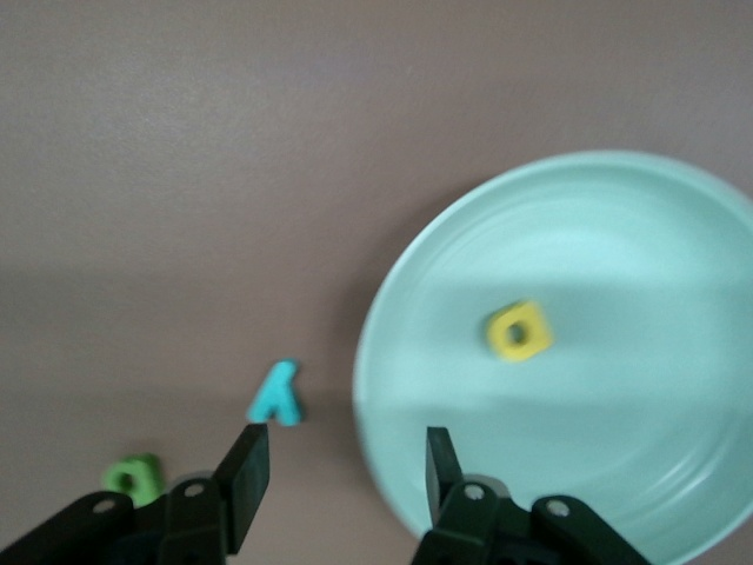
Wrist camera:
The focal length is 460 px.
To point the jaws dead-on at the green plate seen at (612, 236), how much should they move horizontally and vertically in the gripper's frame? right: 4.6 in and up: 3.0 in
